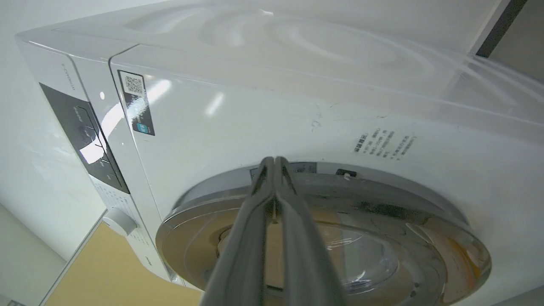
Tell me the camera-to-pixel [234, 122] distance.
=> about 7.4 inches
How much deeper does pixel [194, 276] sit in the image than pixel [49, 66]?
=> about 6.7 inches
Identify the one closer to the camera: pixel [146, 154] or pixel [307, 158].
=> pixel [307, 158]
